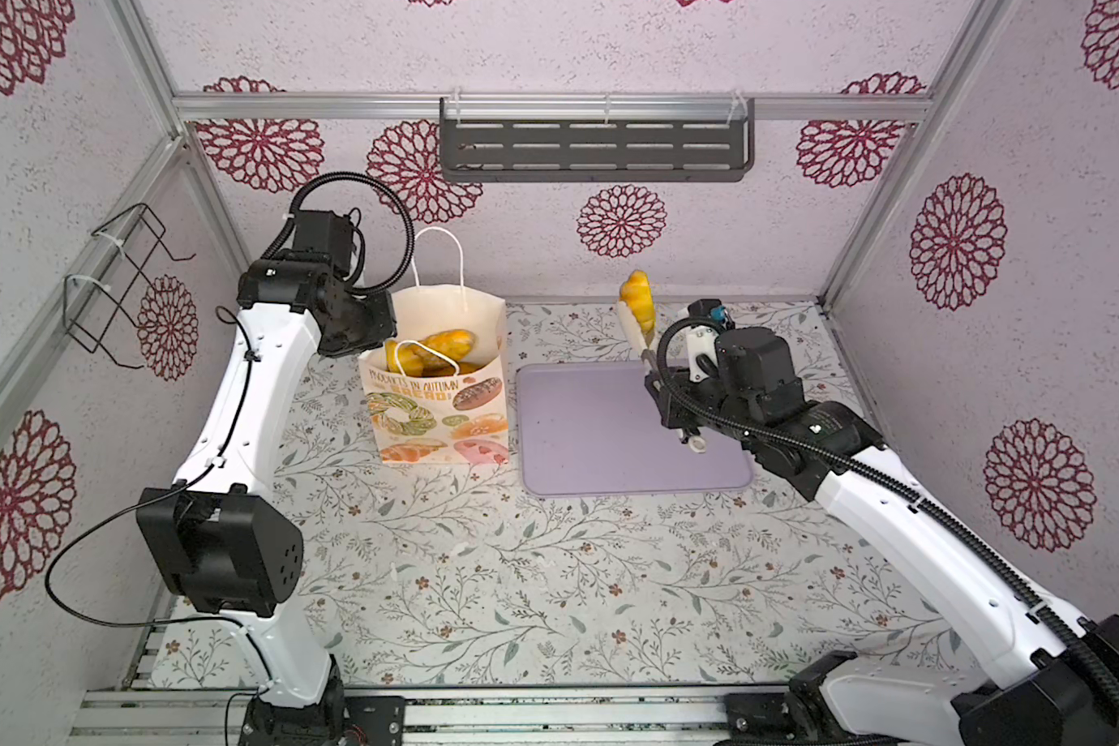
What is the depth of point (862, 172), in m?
1.071
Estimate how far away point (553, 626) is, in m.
0.840
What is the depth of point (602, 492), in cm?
96.3
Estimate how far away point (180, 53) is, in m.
0.892
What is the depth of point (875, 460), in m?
0.507
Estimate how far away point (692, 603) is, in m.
0.859
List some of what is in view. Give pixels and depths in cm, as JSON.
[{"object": "orange fake croissant", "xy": [455, 341], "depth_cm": 92.3}, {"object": "printed paper bakery bag", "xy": [418, 417], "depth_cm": 87.1}]
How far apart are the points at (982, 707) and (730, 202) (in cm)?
87.3
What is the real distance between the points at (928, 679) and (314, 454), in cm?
86.7
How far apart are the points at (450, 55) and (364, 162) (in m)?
0.243
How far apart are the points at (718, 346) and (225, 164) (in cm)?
89.2
